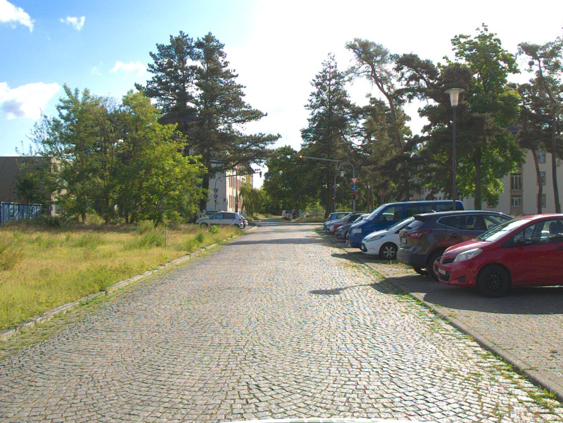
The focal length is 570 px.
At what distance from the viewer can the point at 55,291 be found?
10702 mm

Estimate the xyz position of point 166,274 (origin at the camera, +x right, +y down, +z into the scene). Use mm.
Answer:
(-3036, 1580, 15125)

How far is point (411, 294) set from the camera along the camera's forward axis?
1123cm

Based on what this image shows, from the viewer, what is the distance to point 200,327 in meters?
7.72

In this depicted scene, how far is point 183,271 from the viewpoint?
15.6 meters

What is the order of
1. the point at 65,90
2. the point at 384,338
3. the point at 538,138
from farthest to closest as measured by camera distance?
1. the point at 538,138
2. the point at 65,90
3. the point at 384,338

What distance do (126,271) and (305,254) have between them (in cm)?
863

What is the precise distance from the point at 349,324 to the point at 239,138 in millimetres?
62674

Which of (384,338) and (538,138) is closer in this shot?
(384,338)

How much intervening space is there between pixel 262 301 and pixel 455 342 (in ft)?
12.7

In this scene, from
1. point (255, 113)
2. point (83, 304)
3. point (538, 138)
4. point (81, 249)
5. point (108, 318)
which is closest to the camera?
point (108, 318)

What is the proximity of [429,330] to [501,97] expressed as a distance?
5311 centimetres

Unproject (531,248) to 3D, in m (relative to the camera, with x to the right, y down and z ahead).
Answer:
(4.71, 0.67, 10.54)

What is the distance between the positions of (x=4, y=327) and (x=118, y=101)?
39.5m

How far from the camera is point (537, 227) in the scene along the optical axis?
12.0 metres

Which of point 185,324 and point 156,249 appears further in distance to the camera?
point 156,249

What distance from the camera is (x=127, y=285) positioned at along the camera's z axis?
12868 mm

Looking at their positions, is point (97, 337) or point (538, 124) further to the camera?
point (538, 124)

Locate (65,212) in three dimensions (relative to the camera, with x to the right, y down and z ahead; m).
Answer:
(-16.61, 0.03, 44.54)

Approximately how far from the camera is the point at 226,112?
65.8 meters

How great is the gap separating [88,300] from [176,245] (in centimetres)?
1200

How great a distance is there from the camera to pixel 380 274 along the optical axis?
1483 centimetres

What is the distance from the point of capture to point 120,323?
821 centimetres
